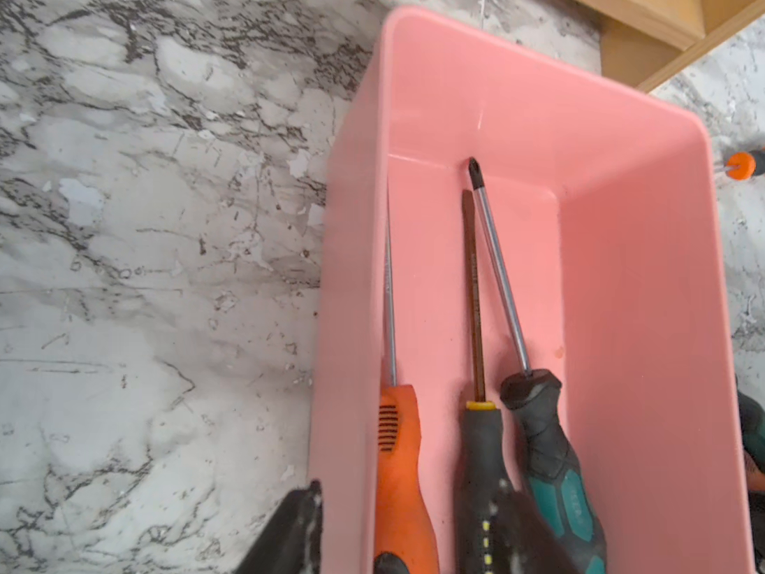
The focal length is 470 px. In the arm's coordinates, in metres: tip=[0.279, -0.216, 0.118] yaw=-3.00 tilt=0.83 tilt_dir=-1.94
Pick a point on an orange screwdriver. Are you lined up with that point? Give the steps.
Orange screwdriver: pixel (406, 571)
Spot straight below the gripper: (358, 485)
Error right in the image ≈ 0.040 m
Error up in the image ≈ -0.040 m
Image right, in the arm's axes = (cos(yaw), sin(yaw)) = (cos(-3.00), sin(-3.00)) = (-0.990, -0.141)
Image up, in the arm's axes = (-sin(yaw), cos(yaw)) = (0.141, -0.990)
Move = error right × image right + error up × image up = 0.040 × (-0.990, -0.141) + (-0.040) × (0.141, -0.990) = (-0.045, 0.034) m
Goal = tip + move = (0.279, -0.216) + (-0.045, 0.034) = (0.234, -0.182) m
Distance to move = √((-0.045)² + 0.034²) = 0.056 m
Lined up (within 0.02 m)? 0.056 ≥ 0.02, so no
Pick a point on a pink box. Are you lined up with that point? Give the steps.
Pink box: pixel (596, 160)
Spot straight below the gripper: (358, 485)
Error right in the image ≈ 0.130 m
Error up in the image ≈ 0.115 m
Image right, in the arm's axes = (cos(yaw), sin(yaw)) = (cos(-3.00), sin(-3.00)) = (-0.990, -0.141)
Image up, in the arm's axes = (-sin(yaw), cos(yaw)) = (0.141, -0.990)
Move = error right × image right + error up × image up = 0.130 × (-0.990, -0.141) + 0.115 × (0.141, -0.990) = (-0.112, -0.132) m
Goal = tip + move = (0.279, -0.216) + (-0.112, -0.132) = (0.167, -0.348) m
Distance to move = √((-0.112)² + (-0.132)²) = 0.173 m
Lined up (within 0.02 m)? 0.173 ≥ 0.02, so no
